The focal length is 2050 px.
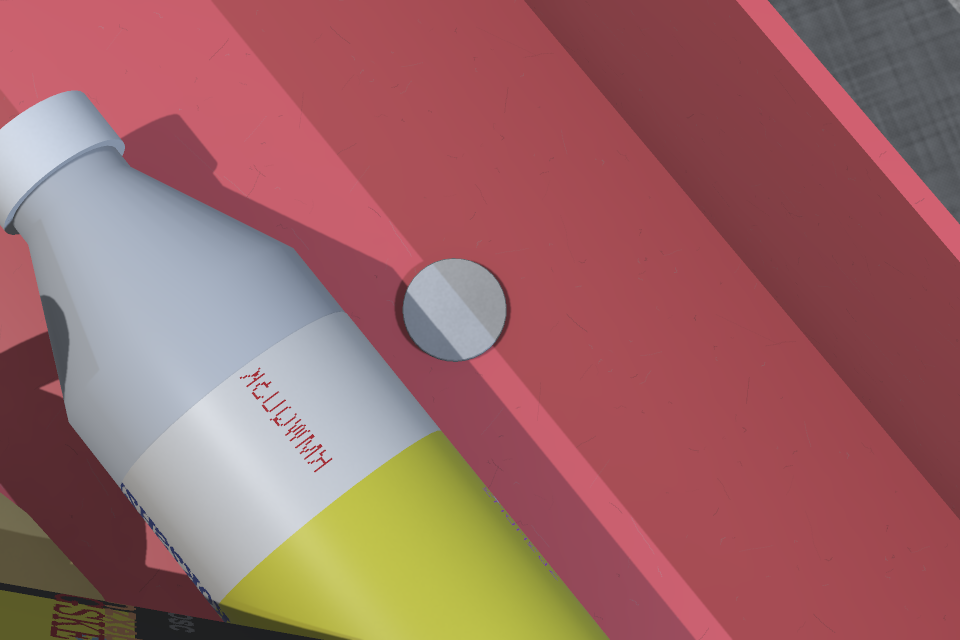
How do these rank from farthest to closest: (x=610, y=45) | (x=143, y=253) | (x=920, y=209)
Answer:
1. (x=610, y=45)
2. (x=143, y=253)
3. (x=920, y=209)

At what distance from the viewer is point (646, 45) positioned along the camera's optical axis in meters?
0.395

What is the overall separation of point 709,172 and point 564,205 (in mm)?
40

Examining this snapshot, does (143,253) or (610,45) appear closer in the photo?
(143,253)

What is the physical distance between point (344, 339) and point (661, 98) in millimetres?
81

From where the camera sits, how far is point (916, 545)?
43.6 centimetres

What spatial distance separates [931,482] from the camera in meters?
0.436

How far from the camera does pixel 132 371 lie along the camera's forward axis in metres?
0.385

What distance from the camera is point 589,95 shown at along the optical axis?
45.1cm

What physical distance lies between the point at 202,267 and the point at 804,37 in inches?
5.96

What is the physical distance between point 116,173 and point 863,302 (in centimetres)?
14.9

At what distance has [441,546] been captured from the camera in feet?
1.252

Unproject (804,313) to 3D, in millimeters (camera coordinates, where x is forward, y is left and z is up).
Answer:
(431, -68, 1)

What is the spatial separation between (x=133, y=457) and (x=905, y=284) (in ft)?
0.485

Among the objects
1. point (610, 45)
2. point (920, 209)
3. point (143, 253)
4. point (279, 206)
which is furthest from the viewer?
point (279, 206)

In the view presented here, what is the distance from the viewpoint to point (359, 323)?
442 millimetres

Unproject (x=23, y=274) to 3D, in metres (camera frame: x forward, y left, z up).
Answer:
(0.443, 0.099, 0.010)

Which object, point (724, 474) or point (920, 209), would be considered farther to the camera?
point (724, 474)

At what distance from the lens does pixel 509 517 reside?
40.2cm

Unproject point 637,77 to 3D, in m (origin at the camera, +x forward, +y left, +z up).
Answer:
(0.417, -0.032, 0.049)

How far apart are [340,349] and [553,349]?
6.4 cm

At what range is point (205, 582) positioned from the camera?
39.3 cm

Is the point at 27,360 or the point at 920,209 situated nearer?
the point at 920,209
